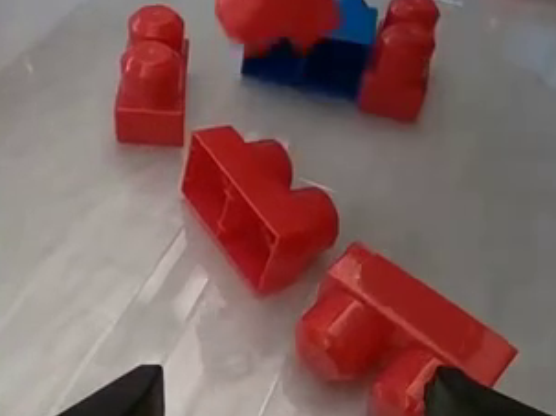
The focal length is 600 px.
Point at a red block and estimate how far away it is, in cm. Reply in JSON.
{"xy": [270, 222], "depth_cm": 20.8}
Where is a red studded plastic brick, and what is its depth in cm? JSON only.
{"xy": [395, 74], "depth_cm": 28.0}
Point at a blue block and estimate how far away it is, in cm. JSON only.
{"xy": [322, 72], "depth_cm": 30.6}
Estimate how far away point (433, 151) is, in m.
0.292
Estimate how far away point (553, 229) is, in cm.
26.5
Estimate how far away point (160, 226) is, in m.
0.248
